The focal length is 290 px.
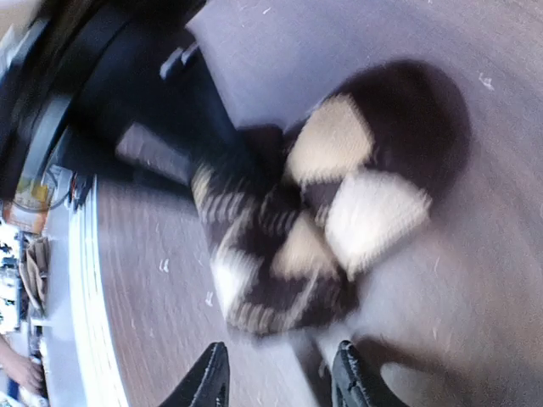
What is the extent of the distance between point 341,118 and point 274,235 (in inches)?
2.03

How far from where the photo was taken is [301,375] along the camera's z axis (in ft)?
0.334

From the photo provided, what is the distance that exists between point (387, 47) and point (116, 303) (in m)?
0.278

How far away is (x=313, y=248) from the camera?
93 mm

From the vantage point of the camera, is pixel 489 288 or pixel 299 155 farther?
pixel 299 155

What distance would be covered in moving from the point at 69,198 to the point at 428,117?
21.17 inches

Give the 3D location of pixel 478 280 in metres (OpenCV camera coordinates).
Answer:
(0.063, 0.025, 0.072)

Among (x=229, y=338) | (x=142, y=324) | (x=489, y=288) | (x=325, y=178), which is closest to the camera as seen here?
(x=489, y=288)

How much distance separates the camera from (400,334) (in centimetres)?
8.4

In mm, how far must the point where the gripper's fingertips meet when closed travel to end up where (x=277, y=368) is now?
24

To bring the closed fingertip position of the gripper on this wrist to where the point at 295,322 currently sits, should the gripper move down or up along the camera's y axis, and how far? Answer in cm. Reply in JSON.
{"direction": "up", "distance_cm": 1.8}

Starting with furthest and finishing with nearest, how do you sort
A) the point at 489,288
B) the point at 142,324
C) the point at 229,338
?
1. the point at 142,324
2. the point at 229,338
3. the point at 489,288

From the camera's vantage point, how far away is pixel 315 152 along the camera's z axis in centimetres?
10.8

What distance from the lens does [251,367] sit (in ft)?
0.387

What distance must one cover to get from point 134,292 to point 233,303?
0.158 m

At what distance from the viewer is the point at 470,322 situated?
7.0 cm

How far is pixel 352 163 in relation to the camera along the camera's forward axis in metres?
0.099

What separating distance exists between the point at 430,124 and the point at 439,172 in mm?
18

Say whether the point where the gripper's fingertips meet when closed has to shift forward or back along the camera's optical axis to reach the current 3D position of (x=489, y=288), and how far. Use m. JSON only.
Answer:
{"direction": "back", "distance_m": 0.023}

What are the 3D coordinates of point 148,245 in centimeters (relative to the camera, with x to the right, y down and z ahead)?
(-9.7, 3.3, 20.2)

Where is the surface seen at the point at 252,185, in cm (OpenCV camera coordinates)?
(-0.8, -0.6, 10.0)

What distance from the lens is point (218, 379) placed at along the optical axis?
80mm

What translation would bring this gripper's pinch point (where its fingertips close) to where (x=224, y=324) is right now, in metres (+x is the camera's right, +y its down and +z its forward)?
(-0.027, 0.007, 0.042)

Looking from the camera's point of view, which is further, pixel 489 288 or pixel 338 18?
pixel 338 18

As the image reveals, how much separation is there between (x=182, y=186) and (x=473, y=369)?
0.118 metres

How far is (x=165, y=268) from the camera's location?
0.588ft

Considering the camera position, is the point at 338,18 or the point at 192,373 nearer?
the point at 192,373
